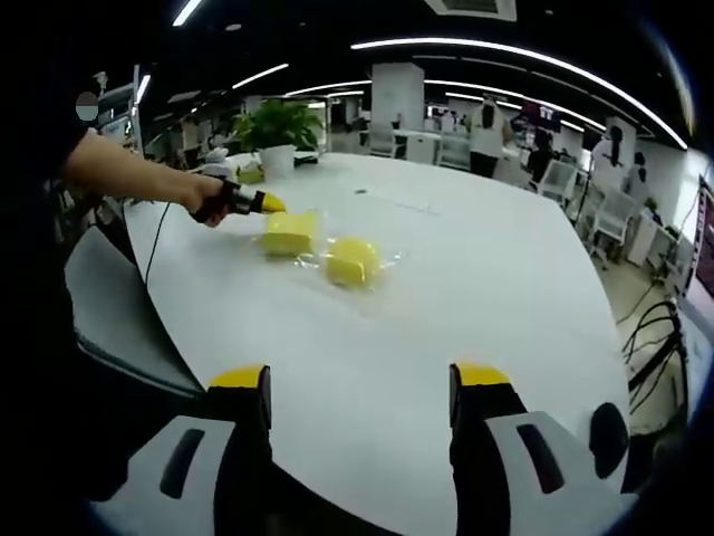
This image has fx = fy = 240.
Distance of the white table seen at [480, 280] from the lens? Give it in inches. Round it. ~13 in
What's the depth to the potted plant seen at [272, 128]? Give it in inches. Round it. ~29 in
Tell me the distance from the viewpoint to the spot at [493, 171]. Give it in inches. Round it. ~91 in
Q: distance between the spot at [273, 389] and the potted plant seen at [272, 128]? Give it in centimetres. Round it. ~86 cm
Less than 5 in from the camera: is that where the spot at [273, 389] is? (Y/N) N
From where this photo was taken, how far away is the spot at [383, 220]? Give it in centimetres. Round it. ~51 cm
